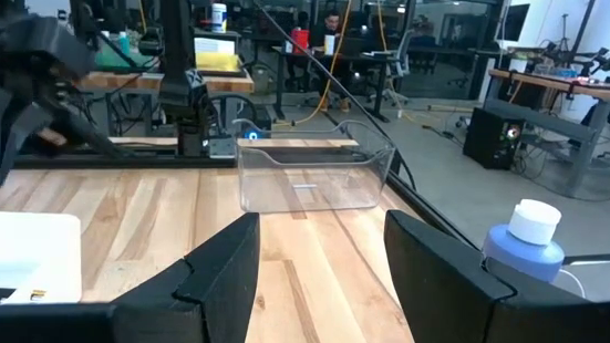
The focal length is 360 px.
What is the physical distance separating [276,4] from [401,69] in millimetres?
1622

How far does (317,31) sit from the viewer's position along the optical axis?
4050mm

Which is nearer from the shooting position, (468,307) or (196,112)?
(468,307)

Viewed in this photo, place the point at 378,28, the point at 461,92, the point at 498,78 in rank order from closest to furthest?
the point at 498,78
the point at 378,28
the point at 461,92

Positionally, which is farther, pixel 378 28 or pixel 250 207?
pixel 378 28

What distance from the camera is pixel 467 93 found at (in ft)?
15.499

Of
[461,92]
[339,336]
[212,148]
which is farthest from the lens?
[461,92]

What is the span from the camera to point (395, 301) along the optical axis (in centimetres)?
40.5

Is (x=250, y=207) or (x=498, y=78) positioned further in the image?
(x=498, y=78)

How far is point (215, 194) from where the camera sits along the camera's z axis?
0.608 m

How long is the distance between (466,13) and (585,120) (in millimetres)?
2107

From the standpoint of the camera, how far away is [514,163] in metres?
3.357

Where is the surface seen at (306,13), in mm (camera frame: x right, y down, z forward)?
(10, -1754, 3999)

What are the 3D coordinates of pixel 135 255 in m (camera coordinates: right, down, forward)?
(-0.211, 0.104, 0.441)

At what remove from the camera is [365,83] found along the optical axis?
444.6cm

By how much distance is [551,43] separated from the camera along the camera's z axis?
3.514 meters

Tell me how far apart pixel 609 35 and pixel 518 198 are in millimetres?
1861

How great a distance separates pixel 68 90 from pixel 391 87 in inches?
182.06

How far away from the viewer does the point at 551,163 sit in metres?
3.450

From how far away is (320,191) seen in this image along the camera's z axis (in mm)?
570

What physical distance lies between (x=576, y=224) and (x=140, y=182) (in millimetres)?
2796

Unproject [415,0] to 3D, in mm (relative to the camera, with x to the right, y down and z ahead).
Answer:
(1258, -1946, 4103)

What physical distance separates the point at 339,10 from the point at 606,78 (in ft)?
8.316
